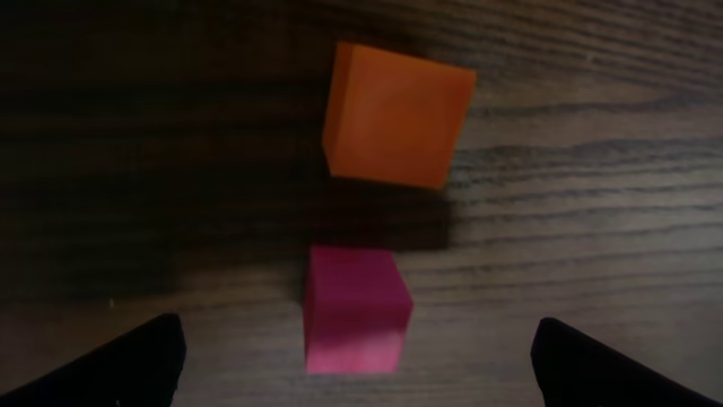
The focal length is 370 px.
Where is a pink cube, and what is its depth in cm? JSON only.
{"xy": [357, 301], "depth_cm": 9.1}
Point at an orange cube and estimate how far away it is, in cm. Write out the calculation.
Pixel: (400, 96)
Edges: (387, 180), (407, 55)
Apparent size = √((407 − 387)² + (180 − 55)²) = 127 px
Physical size ≈ 2.5 cm
Distance = focal length × physical size ÷ apparent size = 370 × 2.5 ÷ 127 = 7.3 cm
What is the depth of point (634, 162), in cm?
11.8
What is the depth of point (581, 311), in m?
0.144
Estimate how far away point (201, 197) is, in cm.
10.0
